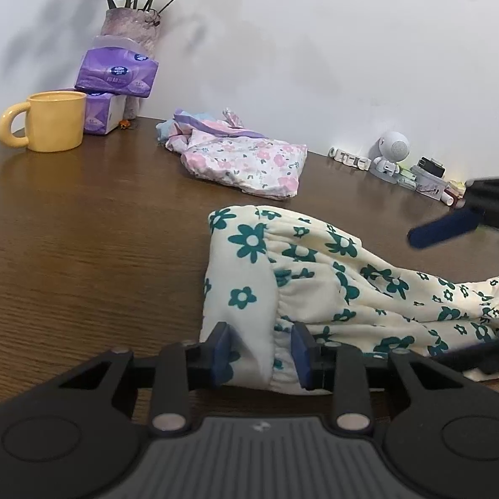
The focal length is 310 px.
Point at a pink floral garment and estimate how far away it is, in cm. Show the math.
Pixel: (263, 167)
Edges: (178, 152), (300, 174)
Size in pixels = sqrt((300 - 178)**2 + (174 - 152)**2) = 124 px
Physical size ~ 15.8 cm
Distance = focal length * physical size / size in pixels = 310 * 15.8 / 124 = 39.5 cm
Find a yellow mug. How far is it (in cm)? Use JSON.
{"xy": [55, 114], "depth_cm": 32.1}
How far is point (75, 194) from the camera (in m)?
0.28
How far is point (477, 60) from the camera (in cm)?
63.4
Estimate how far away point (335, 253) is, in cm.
22.1
